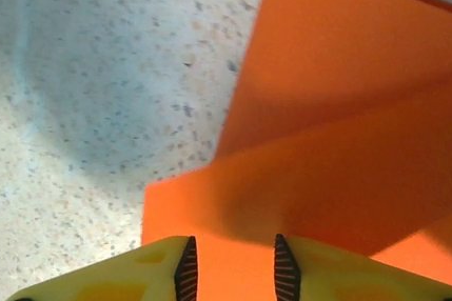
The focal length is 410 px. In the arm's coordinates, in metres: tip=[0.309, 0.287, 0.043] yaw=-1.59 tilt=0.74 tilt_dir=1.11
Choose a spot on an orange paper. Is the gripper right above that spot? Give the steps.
Orange paper: at (389, 106)
Where the gripper would land: (298, 215)
Offset right in the picture ≈ 0.022 m
Offset up in the picture ≈ 0.033 m
Picture right, in the arm's axes = (cos(yaw), sin(yaw)) = (cos(-1.59), sin(-1.59)) = (-0.019, -1.000)
Picture up, in the arm's axes = (-sin(yaw), cos(yaw)) = (1.000, -0.019)
Move = offset right × picture right + offset up × picture up = 0.022 × (-0.019, -1.000) + 0.033 × (1.000, -0.019) = (0.033, -0.023) m
New position = tip + move = (0.309, 0.287) + (0.033, -0.023) = (0.342, 0.264) m
Distance to move = √(0.033² + (-0.023)²) = 0.040 m
Lined up (within 0.02 m)? 0.040 ≥ 0.02, so no
